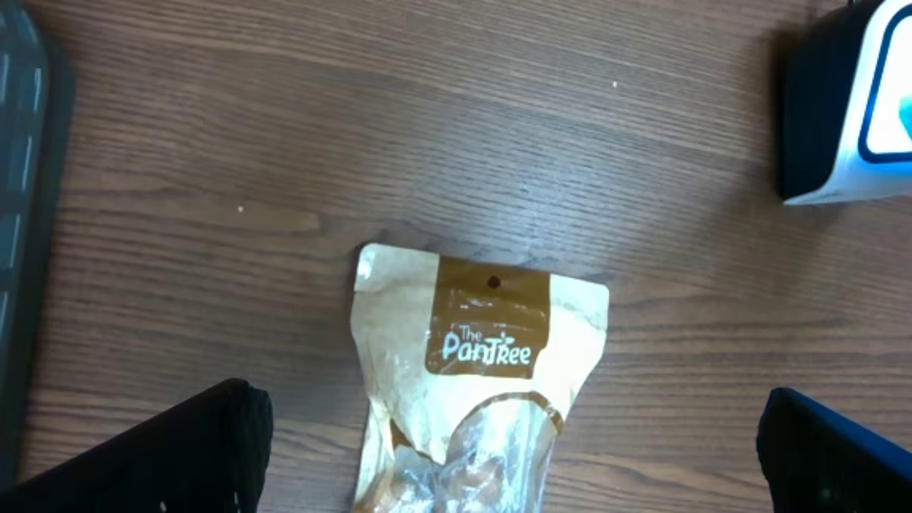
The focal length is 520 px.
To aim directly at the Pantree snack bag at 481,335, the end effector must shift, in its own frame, down.
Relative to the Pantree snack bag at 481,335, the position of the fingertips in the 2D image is lower.
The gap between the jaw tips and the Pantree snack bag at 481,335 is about 19.2 centimetres.
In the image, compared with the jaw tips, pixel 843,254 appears higher.
